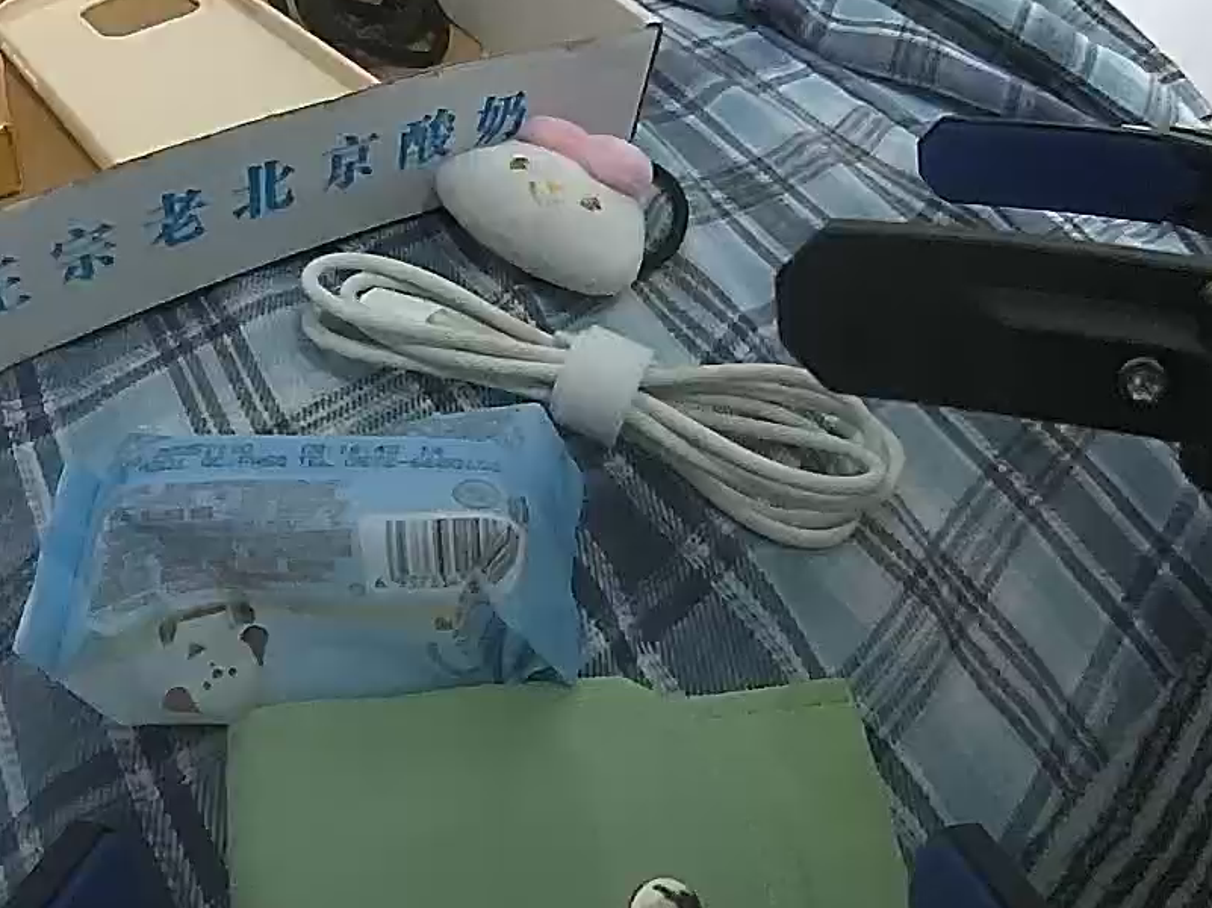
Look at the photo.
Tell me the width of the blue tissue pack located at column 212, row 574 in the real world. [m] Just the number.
0.038

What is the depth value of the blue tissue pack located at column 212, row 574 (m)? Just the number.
0.119

